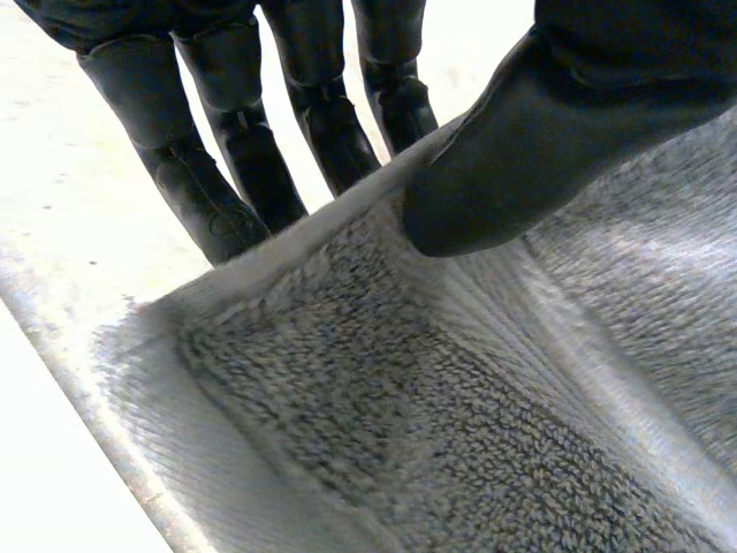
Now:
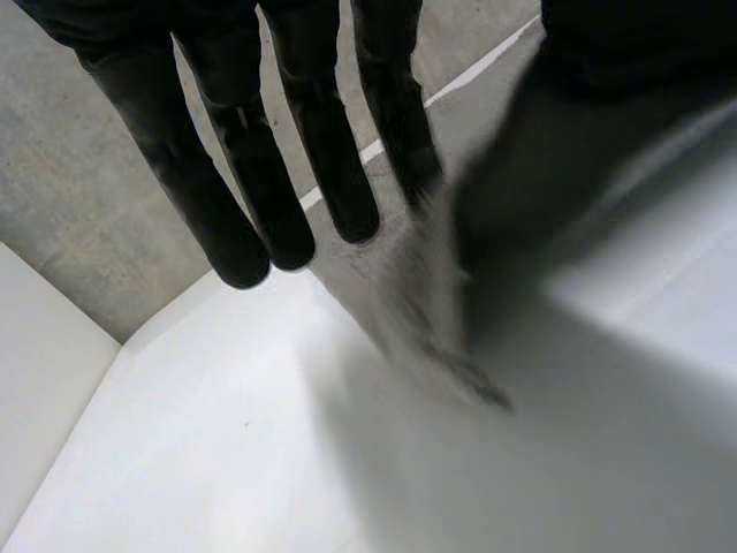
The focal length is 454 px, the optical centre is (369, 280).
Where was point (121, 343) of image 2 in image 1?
out of view
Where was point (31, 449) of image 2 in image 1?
out of view
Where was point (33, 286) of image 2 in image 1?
[139, 527]
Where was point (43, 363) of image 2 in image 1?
out of view
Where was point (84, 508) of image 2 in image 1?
out of view
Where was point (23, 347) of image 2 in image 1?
out of view
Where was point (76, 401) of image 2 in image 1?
out of view
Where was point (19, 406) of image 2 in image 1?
out of view
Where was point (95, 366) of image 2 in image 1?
out of view
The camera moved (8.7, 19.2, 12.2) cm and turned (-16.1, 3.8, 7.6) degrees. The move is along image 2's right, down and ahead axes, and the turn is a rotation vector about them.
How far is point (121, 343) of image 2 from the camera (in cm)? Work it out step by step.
Same point in image 1: out of view, so can't triangulate
Estimated depth ≈ 63.7 cm
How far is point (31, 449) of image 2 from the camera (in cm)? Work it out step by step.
Same point in image 1: out of view, so can't triangulate
Estimated depth ≈ 38.3 cm
